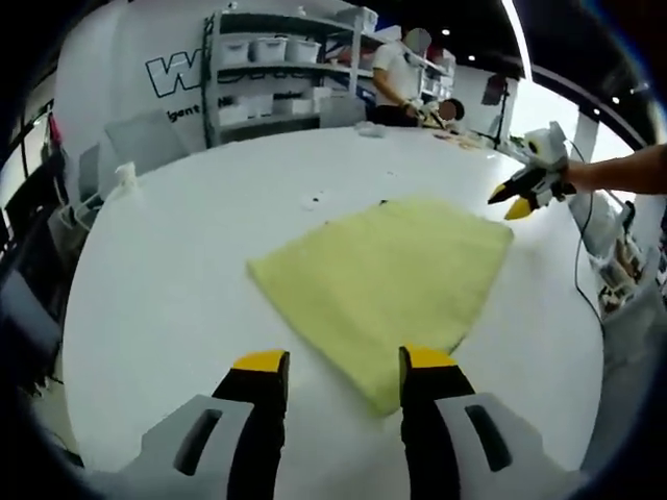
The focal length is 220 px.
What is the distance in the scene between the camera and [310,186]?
1.332 feet

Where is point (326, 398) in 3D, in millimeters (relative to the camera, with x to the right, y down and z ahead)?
(-8, 111, 137)

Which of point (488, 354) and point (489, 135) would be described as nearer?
point (488, 354)

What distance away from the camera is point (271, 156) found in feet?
1.836

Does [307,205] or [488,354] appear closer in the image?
[488,354]

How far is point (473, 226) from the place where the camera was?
0.332 m

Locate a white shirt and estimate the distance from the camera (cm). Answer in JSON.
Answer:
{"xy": [399, 73], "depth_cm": 109.0}

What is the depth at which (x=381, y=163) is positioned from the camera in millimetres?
562

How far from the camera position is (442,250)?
275 mm

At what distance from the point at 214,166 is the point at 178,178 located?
10.7 centimetres

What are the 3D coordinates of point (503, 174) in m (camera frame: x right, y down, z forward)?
(0.736, -0.330, 0.730)

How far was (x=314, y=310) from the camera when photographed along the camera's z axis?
194mm

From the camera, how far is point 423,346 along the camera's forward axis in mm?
165

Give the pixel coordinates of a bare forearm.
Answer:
(625, 172)

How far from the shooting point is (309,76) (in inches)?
85.17

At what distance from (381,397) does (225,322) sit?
0.492ft

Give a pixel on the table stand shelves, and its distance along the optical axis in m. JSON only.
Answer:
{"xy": [277, 73], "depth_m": 1.892}

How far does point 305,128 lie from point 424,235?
2668mm

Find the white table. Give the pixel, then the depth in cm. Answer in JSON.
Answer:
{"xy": [188, 260], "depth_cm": 23.4}

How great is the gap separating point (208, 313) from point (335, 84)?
315.3 centimetres

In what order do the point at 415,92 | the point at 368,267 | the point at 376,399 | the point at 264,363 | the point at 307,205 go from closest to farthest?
the point at 264,363 < the point at 376,399 < the point at 368,267 < the point at 307,205 < the point at 415,92
